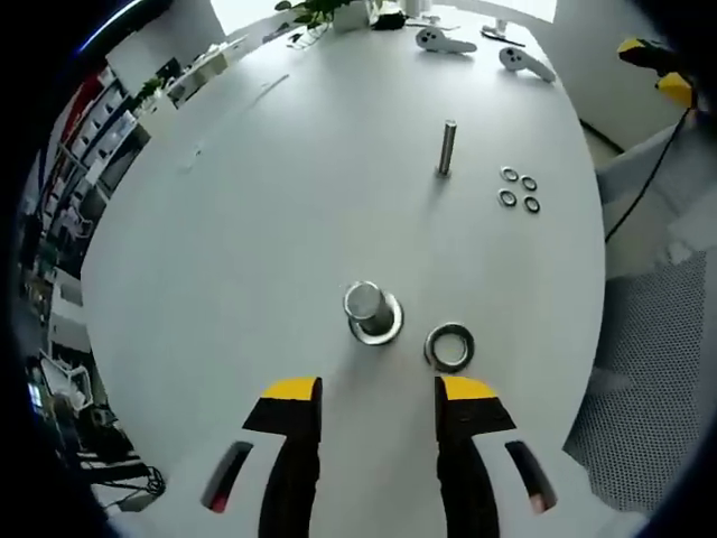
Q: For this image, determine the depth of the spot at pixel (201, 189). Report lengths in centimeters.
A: 24.8
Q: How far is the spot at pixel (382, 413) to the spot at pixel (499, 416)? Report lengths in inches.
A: 3.7
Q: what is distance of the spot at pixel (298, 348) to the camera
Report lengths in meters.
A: 0.166
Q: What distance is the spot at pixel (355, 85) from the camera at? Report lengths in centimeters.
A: 28.3
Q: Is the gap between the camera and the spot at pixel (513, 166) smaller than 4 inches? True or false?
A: false
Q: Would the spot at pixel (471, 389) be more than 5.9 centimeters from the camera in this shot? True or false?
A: true
